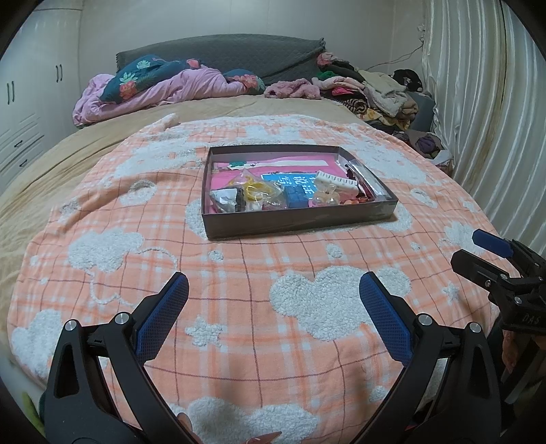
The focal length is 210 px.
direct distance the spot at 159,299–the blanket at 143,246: 7.6 inches
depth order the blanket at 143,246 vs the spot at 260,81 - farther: the spot at 260,81
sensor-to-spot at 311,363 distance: 6.2 inches
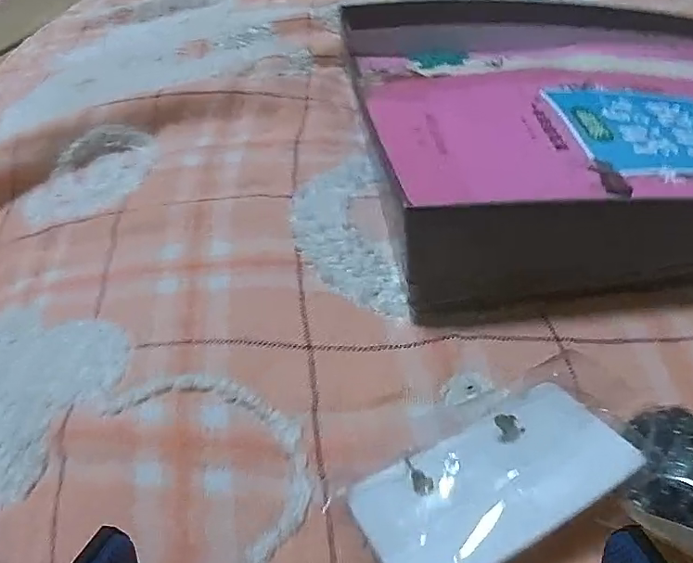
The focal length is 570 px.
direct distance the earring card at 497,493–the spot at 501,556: 0.6 inches
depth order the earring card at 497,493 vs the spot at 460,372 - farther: the spot at 460,372
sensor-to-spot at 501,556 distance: 4.2 inches
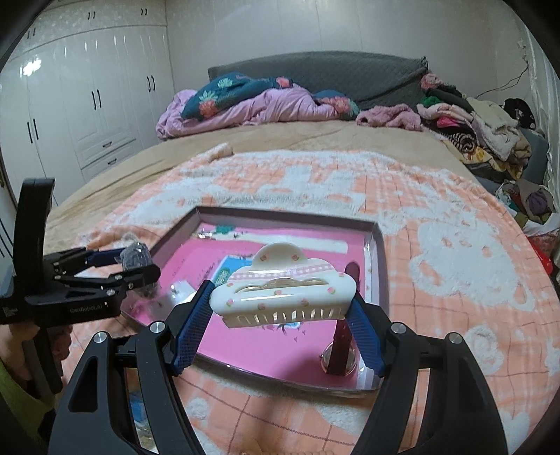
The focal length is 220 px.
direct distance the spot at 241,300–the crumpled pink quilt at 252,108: 56.6 inches
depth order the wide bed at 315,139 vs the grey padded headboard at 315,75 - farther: the grey padded headboard
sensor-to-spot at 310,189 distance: 17.9 inches
